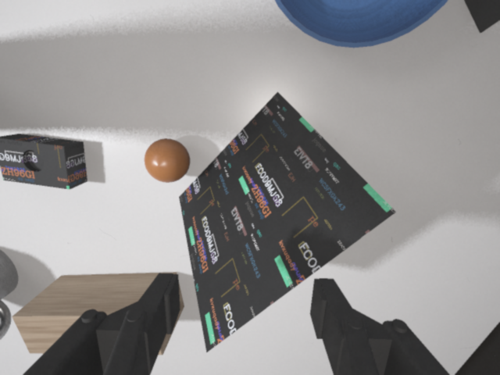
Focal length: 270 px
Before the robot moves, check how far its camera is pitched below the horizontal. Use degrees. 70
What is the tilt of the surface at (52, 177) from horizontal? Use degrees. 0
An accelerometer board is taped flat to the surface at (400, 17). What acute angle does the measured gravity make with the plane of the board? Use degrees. 36
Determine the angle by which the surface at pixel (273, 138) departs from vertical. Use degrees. 33
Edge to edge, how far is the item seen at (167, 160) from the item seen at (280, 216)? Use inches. 0.6
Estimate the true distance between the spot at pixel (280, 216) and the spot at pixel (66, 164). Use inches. 8.2
